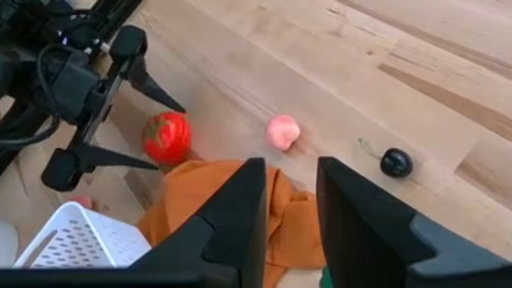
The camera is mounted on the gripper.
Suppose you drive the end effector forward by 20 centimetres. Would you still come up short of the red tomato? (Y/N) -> Y
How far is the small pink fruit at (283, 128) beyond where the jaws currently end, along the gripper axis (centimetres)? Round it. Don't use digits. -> Twenty-nine centimetres
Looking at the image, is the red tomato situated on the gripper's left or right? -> Left
